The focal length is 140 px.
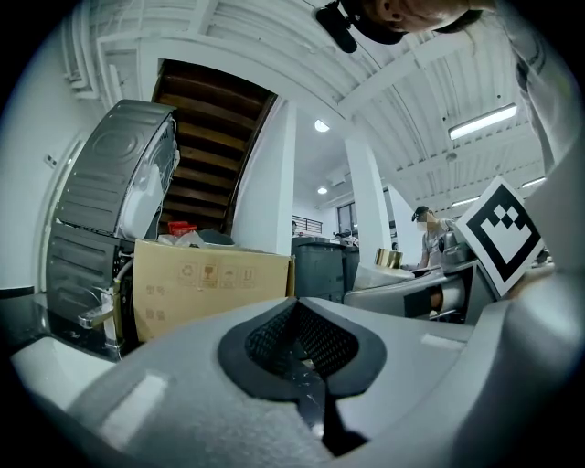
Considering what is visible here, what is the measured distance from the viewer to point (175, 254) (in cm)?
29.9

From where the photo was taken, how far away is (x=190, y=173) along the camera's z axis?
142.2 centimetres

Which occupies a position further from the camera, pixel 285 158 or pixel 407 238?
pixel 407 238

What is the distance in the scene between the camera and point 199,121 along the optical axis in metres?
1.077

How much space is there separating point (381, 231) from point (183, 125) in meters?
2.261

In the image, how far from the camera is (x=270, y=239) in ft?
2.681

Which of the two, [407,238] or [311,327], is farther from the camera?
[407,238]

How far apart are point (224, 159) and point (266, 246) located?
1355 millimetres

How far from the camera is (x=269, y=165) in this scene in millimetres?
1094

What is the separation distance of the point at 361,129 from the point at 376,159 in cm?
55.2

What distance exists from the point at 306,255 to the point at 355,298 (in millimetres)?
875

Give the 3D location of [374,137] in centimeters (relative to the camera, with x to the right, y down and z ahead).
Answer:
(115.8, -137.5, 162.0)

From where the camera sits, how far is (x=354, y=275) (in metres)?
1.402

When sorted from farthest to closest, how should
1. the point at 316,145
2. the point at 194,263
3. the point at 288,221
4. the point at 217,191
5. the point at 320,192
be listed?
the point at 320,192, the point at 316,145, the point at 217,191, the point at 288,221, the point at 194,263

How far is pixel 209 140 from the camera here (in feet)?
3.979

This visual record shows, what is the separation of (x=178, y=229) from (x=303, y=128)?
4.491 meters

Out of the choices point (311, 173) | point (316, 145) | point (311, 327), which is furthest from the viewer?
point (311, 173)

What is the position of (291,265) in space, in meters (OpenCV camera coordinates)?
(-0.015, 0.134, 0.529)

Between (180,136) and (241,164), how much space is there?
80.3 cm

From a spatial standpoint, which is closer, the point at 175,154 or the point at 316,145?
the point at 175,154

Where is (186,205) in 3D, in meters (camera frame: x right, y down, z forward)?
(-1.594, -0.388, 1.712)

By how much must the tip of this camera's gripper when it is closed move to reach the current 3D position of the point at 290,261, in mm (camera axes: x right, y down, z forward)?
(-27, 66, 418)

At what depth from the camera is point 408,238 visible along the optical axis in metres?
4.397

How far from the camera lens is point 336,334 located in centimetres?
6.1

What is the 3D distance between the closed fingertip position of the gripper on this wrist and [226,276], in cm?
34.6

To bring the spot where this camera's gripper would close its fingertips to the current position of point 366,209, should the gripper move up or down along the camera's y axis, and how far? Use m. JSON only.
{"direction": "up", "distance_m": 0.255}

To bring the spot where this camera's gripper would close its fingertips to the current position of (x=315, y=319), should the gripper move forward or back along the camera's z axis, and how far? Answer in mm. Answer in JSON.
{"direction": "back", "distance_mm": 34}
